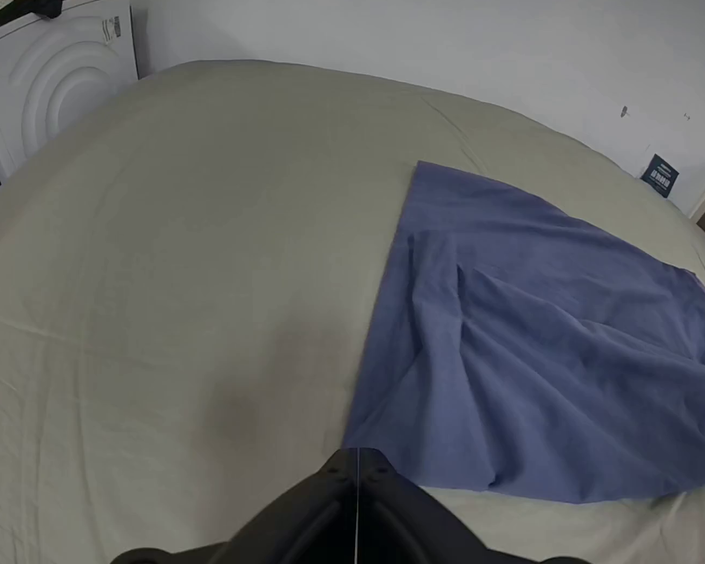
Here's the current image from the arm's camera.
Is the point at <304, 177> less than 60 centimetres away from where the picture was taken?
yes
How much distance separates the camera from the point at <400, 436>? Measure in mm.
143 millimetres
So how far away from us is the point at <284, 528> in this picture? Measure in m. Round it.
0.06 metres
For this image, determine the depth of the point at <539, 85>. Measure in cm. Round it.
70 centimetres
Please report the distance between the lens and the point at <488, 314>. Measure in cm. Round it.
20 centimetres
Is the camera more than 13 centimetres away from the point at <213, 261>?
yes
